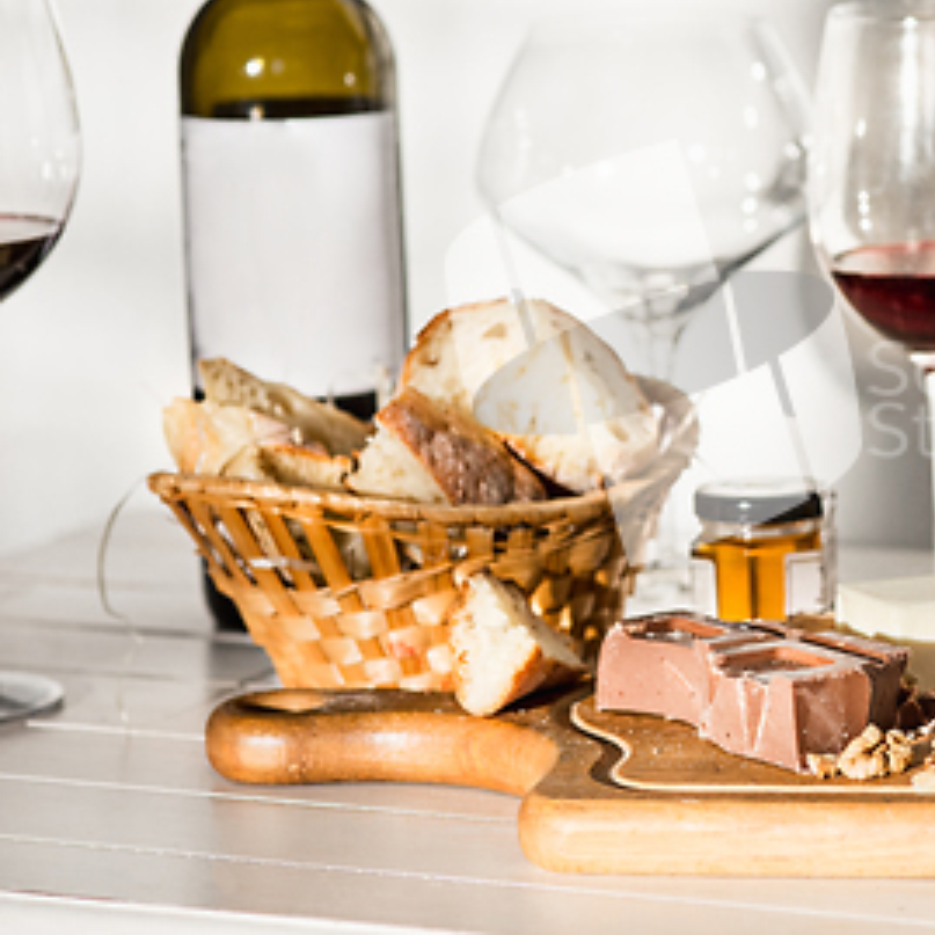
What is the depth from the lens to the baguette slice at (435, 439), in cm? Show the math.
Edge pixels: (350, 474), (547, 498)
Actual span across the line of sight: about 6.4 cm
Apparent span = sqrt((547 - 350)^2 + (498 - 474)^2) = 198 px
Focal length: about 4320 px
Depth = focal length * actual span / apparent span = 4320 * 6.4 / 198 = 139.6 cm
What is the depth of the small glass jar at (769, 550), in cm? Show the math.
Edge pixels: (689, 552), (832, 552)
Actual span across the line of sight: about 4.7 cm
Apparent span = 832 - 689 = 143 px
Depth = focal length * actual span / apparent span = 4320 * 4.7 / 143 = 142.0 cm
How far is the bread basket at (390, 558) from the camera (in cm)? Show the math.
Edge pixels: (179, 524), (697, 420)
Actual span across the line of sight: about 16.9 cm
Apparent span = sqrt((697 - 179)^2 + (524 - 420)^2) = 528 px
Depth = focal length * actual span / apparent span = 4320 * 16.9 / 528 = 138.3 cm
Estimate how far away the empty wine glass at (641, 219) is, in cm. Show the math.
Edge pixels: (663, 16), (663, 381)
Actual span across the line of sight: about 12.6 cm
Apparent span = 381 - 16 = 365 px
Depth = focal length * actual span / apparent span = 4320 * 12.6 / 365 = 149.1 cm
